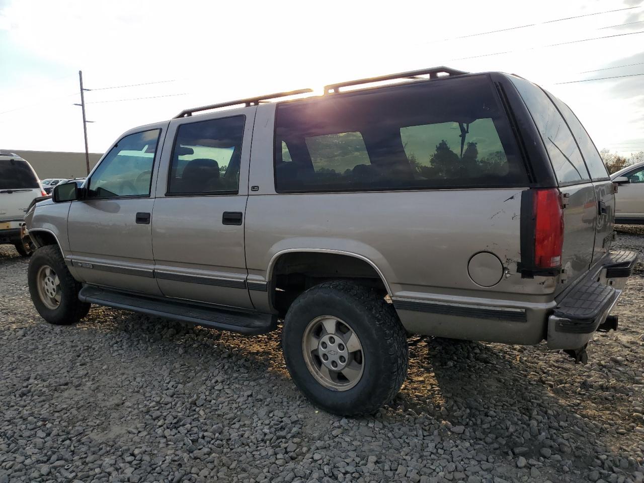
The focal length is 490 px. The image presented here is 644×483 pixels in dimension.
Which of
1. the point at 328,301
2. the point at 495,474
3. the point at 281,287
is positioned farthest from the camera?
the point at 281,287

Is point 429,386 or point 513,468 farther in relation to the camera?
point 429,386

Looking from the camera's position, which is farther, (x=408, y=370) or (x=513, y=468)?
(x=408, y=370)

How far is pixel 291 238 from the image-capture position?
123 inches

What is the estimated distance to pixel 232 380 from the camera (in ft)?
12.1

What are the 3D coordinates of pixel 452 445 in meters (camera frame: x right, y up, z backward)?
(0.73, -1.14, -2.74)

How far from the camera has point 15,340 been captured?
4711 millimetres

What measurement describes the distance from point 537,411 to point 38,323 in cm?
488

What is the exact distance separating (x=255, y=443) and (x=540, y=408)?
180 cm

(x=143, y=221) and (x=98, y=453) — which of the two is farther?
(x=143, y=221)

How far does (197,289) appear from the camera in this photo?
149 inches

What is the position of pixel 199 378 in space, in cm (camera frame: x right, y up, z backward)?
(-94, -105, -375)

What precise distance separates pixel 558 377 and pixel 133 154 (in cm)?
390

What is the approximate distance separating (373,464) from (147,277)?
8.05 feet

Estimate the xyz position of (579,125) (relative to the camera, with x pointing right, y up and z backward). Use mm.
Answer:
(1903, 860, -3615)

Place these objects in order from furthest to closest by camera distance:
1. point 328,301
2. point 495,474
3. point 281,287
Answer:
point 281,287, point 328,301, point 495,474

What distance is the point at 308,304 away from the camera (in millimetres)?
3086

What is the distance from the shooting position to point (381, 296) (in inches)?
127

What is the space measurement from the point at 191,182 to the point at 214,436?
6.17 feet

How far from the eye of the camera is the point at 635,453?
2605 mm

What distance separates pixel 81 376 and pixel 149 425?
1081mm

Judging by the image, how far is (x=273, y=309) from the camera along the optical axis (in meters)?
3.45

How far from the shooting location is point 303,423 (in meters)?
3.06
